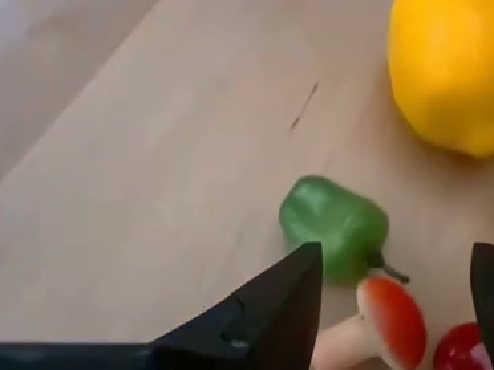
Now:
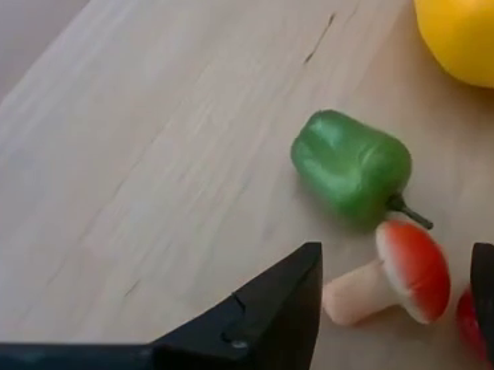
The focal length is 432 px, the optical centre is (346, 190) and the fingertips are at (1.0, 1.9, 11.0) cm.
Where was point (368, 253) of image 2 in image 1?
[349, 307]
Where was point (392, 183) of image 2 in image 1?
[371, 243]
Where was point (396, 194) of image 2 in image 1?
[375, 252]
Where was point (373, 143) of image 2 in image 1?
[354, 208]
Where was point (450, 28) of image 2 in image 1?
[423, 99]
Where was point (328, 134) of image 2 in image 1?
[312, 200]
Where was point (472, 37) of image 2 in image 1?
[442, 107]
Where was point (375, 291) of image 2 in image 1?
[355, 343]
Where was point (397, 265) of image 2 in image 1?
[376, 319]
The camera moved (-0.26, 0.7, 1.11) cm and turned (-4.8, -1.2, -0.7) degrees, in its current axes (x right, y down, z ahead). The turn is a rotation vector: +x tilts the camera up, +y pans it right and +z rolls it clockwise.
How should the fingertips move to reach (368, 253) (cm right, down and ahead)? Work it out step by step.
In image 1: (349, 307)
Lens distortion: small, but the point shifts too little to triangulate reliably
Depth by eye ~ 13.2 cm
Right of the camera = (x - centre x) * depth / focal length = (368 - 346) * 13.2 / 432 = 0.7 cm
Down from the camera = (y - centre y) * depth / focal length = (253 - 190) * 13.2 / 432 = 1.9 cm
From the fingertips = (right, down, depth) - fingertips = (0.7, 1.9, 13.2) - (1.0, 1.9, 11.0) = (-0.3, 0.0, 2.2) cm
Would the fingertips close on that exact spot? no
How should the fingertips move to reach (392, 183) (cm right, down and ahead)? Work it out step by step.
In image 1: (371, 243)
Lens distortion: small
With the camera's turn undone = (371, 243) rotated by (4.8, 1.2, 0.7) degrees = (379, 207)
Shift in y = 207 - 183 = 24 px
Pixels from centre = 207 - 190 = 17 px
Depth = (focal length * move down - pixels from centre * move ahead) / shift = (432 * 0.7 - 17 * 1.11) / 24 = (302.4 - 18.87) / 24 = 283.53 / 24 = 11.8 cm
Right of the camera = (x - centre x) * depth / focal length = (392 - 346) * 11.8 / 432 = 1.3 cm
Down from the camera = (y - centre y) * depth / focal length = (183 - 190) * 11.8 / 432 = -0.2 cm
From the fingertips = (right, down, depth) - fingertips = (1.3, -0.2, 11.8) - (1.0, 1.9, 11.0) = (0.3, -2.1, 0.8) cm
Would the fingertips close on that exact spot? no
